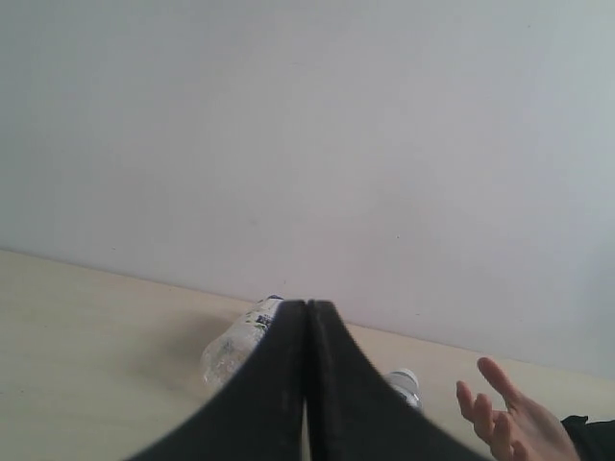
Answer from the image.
The camera sees the spot at (x=122, y=361) at a depth of 20 inches.
From the lens, the spot at (x=359, y=133) is about 27 inches away.
The extra depth of the spot at (x=467, y=220) over the spot at (x=258, y=406) is 28 inches.
Between the spot at (x=35, y=82) and the spot at (x=552, y=239), the one lying at greater depth is the spot at (x=552, y=239).
The distance between the lens and the spot at (x=521, y=181) is 31 inches.
A string stretched from the spot at (x=122, y=361) to the spot at (x=552, y=239) would measure 28 inches.
The segment joining the spot at (x=359, y=133) and the spot at (x=258, y=406) has a length of 25 inches.
